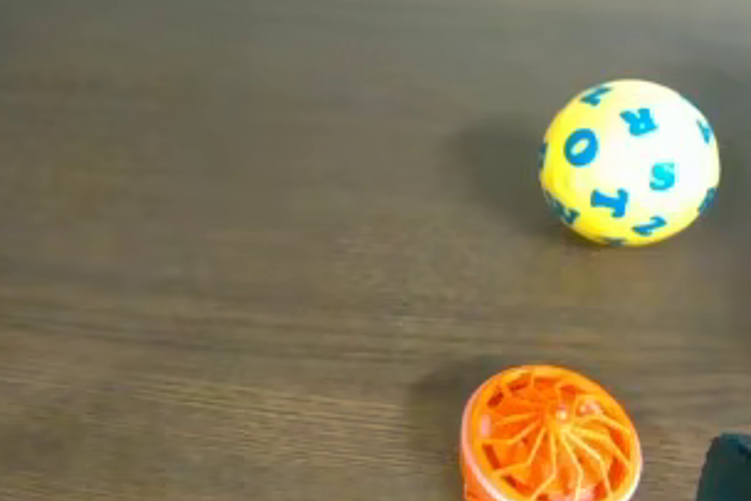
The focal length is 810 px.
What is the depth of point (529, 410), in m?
0.240
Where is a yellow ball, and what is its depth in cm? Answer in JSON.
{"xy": [628, 156], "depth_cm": 28.5}
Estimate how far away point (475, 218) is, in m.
0.341
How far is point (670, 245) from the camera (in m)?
0.328
